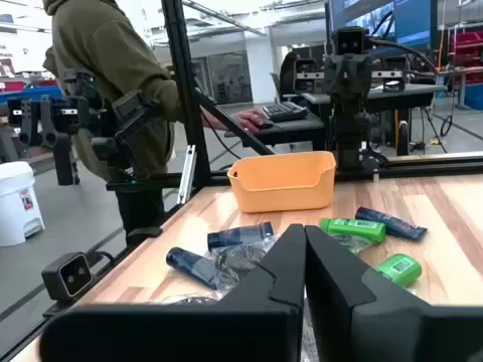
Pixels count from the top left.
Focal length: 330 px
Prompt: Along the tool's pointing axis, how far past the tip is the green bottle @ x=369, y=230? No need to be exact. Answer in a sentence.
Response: Along the gripper's pointing direction, the green bottle @ x=369, y=230 lies ahead of the fingertips by 32 cm.

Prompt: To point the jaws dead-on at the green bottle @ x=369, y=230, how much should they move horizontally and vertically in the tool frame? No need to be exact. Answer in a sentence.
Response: It's 13 cm right and 17 cm down in the gripper's frame.

